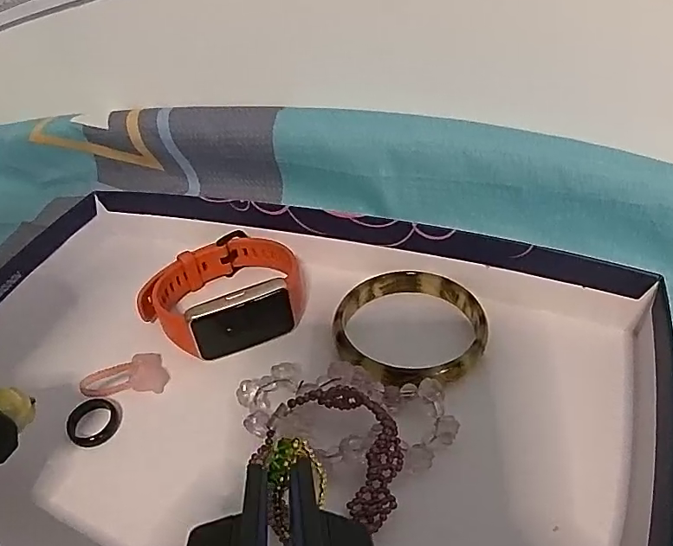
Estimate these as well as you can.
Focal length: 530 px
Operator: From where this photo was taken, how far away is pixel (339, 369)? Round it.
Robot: 19 cm or so.
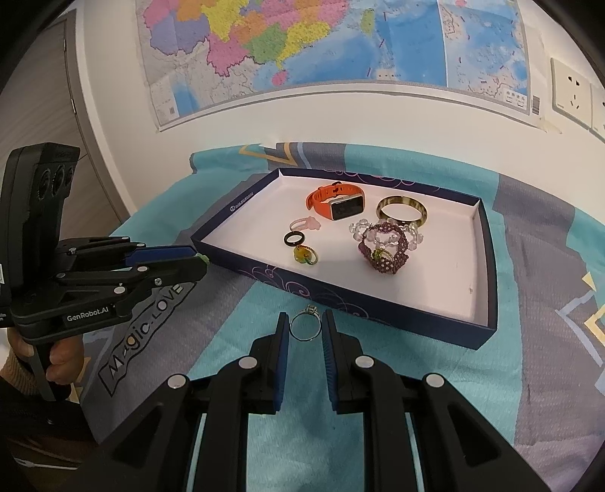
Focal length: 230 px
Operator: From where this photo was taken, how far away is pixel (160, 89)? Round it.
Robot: 44 cm or so.
